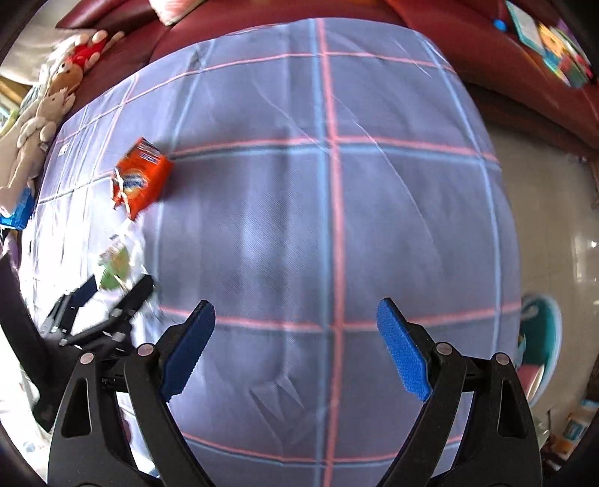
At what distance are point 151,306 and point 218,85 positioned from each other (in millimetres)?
265

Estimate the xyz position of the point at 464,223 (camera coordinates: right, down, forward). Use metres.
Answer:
(0.153, -0.017, 0.168)

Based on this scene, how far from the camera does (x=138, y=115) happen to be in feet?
0.792

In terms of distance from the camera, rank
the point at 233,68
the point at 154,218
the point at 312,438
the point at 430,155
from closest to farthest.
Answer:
1. the point at 312,438
2. the point at 430,155
3. the point at 154,218
4. the point at 233,68

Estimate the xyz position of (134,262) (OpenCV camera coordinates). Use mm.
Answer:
(-147, 18, 174)

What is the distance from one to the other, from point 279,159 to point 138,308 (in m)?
0.174

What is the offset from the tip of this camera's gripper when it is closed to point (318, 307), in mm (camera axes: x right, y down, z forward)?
(17, 14, 45)

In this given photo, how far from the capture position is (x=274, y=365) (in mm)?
170

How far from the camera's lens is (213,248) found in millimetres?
192

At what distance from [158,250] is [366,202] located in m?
0.198

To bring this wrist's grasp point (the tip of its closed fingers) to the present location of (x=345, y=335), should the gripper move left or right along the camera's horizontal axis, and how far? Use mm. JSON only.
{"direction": "right", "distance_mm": 38}

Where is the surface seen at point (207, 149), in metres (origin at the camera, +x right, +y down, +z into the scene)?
(-0.089, -0.094, 0.209)

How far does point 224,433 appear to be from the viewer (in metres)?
0.162

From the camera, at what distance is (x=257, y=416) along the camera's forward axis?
6.41 inches

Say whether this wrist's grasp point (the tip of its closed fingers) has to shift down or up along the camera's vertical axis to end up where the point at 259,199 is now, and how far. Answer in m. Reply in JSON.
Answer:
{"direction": "up", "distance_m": 0.073}

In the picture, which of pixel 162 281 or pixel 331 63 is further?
pixel 331 63

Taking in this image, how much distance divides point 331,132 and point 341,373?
212 mm

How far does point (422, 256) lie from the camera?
0.170m

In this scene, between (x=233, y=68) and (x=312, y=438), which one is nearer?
(x=312, y=438)

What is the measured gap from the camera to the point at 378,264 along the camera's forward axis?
17.4 cm

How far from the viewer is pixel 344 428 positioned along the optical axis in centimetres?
15.2

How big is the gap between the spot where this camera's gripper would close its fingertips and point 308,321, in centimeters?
5.2

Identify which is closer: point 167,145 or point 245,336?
point 245,336

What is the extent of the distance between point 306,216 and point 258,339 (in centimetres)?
10.8

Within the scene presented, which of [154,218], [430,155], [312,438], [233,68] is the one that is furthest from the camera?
[233,68]

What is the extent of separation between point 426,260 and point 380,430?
162 mm

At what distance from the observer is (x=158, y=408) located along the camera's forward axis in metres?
0.042
